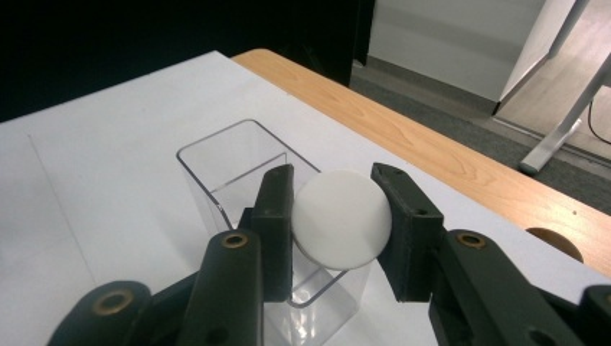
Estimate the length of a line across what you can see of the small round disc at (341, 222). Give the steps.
Real size ~ 2.7 cm
Opposite edges: (341, 170), (341, 268)
Size in pixels = 268 - 170 = 98 px
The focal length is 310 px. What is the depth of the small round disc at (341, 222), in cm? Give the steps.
Depth = focal length * real size / size in pixels = 310 * 2.7 / 98 = 8.5 cm
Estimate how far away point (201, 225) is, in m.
0.286
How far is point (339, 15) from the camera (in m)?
1.185
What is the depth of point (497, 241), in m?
0.267
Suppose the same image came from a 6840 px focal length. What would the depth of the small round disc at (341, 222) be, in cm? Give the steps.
Depth = focal length * real size / size in pixels = 6840 * 2.7 / 98 = 188.4 cm
